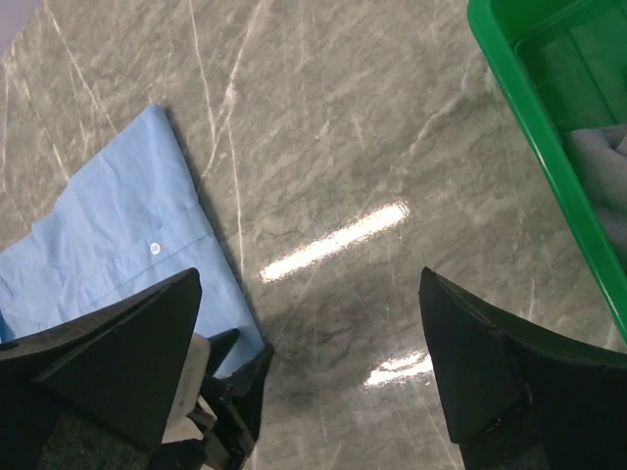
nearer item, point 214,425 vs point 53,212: Point 214,425.
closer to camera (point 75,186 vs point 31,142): Point 75,186.
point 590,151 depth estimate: 20.8 centimetres.
